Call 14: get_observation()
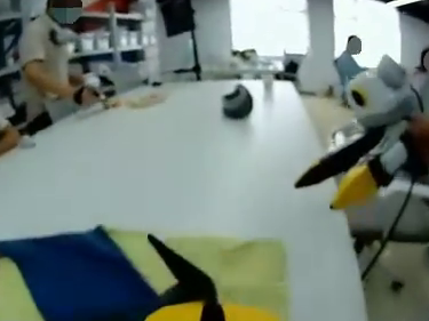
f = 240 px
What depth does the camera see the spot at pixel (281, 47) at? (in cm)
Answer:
Roughly 474.8 cm from the viewpoint.
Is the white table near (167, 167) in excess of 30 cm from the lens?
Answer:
Yes.
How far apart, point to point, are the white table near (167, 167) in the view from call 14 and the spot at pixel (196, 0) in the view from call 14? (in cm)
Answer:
Straight line: 560.8 cm.
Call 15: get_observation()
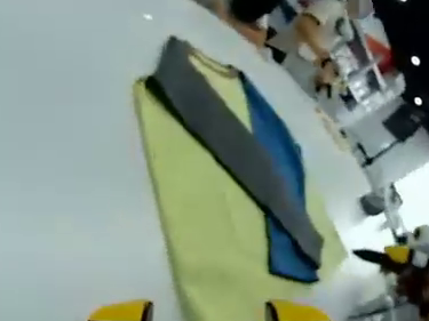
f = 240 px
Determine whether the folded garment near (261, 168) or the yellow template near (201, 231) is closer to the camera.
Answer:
Closer: the yellow template
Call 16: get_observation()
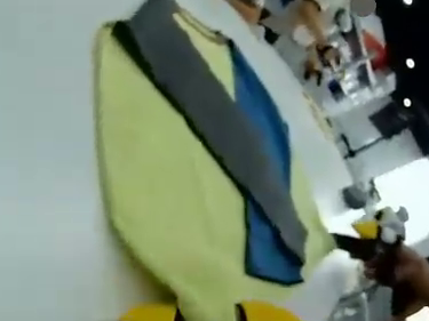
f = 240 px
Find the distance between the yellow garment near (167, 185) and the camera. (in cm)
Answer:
I'd estimate 15.0 cm.
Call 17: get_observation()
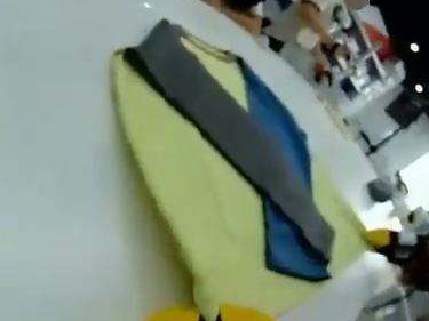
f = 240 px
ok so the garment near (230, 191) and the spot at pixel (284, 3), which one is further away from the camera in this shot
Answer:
The spot at pixel (284, 3) is farther.
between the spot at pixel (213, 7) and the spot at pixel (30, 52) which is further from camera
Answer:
The spot at pixel (213, 7), by depth.
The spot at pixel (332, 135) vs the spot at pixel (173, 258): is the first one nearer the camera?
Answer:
No.
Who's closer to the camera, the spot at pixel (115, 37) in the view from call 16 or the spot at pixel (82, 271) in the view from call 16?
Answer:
The spot at pixel (82, 271) in the view from call 16 is closer.
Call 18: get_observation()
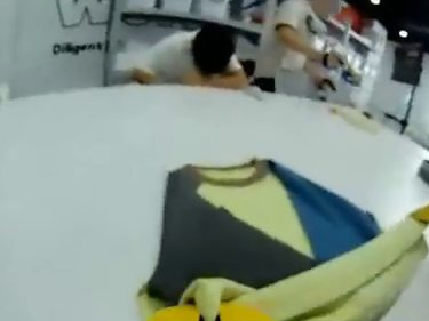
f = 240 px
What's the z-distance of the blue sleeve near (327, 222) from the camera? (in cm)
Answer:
The camera is 30.7 cm from the blue sleeve near (327, 222).
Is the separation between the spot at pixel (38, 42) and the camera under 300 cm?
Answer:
Yes.
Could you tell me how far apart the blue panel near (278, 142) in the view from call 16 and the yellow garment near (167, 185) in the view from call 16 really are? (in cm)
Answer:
It's about 25.7 cm.
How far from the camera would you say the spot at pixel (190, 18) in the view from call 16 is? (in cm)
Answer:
Roughly 35.4 cm.
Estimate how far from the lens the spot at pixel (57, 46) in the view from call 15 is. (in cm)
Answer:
I'd say 19.4 cm.
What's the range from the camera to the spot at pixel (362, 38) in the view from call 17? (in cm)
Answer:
Depth: 272.3 cm.
